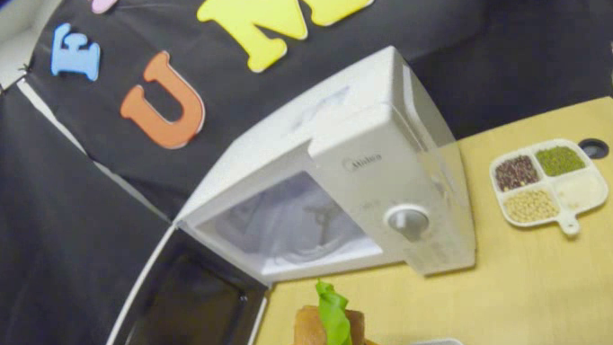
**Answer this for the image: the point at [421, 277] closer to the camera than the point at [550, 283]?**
no

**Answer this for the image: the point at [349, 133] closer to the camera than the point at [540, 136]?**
yes

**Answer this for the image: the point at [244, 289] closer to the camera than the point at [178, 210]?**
yes

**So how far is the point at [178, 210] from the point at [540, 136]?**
roughly 121.9 centimeters

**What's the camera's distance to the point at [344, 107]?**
roughly 28.0 centimeters

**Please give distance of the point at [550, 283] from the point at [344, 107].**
roughly 32.3 centimeters

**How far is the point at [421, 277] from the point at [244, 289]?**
roughly 31.8 centimeters

